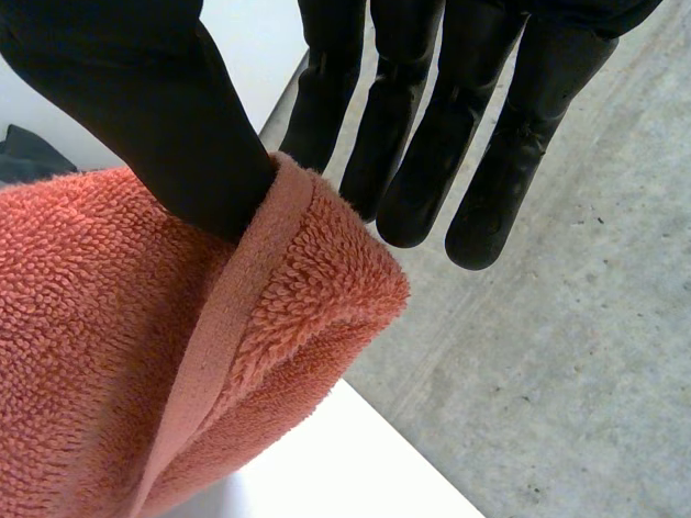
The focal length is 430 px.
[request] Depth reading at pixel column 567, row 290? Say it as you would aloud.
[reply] twenty-three inches
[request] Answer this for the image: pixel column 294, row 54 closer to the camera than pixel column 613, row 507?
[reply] no
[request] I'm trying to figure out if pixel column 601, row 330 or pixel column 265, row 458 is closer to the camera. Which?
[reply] pixel column 265, row 458
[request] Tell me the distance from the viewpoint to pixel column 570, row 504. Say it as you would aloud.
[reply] twenty-two inches
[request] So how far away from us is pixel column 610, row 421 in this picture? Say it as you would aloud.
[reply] twenty-two inches
